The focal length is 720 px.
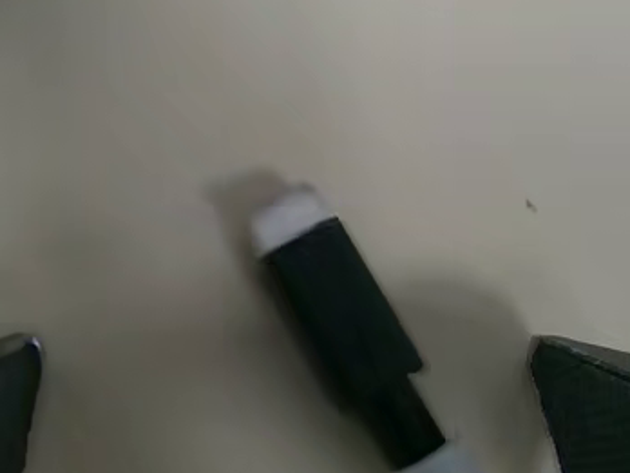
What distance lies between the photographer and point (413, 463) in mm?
97

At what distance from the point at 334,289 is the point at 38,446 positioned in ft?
0.150

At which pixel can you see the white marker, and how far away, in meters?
(404, 405), 0.098 meters

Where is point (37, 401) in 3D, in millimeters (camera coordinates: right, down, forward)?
(-38, 23, 94)

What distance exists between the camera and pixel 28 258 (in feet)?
0.327

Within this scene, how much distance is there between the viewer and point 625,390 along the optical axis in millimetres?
80

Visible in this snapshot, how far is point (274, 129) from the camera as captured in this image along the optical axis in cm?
11.2

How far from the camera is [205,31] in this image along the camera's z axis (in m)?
0.114

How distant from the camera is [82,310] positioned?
9.9 cm

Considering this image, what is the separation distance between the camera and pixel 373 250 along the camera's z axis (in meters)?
0.109

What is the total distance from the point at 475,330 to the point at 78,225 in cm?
6.0

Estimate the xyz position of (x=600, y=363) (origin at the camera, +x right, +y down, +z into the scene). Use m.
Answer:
(0.033, 0.015, 0.087)

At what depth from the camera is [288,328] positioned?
104mm

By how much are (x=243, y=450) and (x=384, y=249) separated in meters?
0.036

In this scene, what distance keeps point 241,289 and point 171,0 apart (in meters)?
0.047
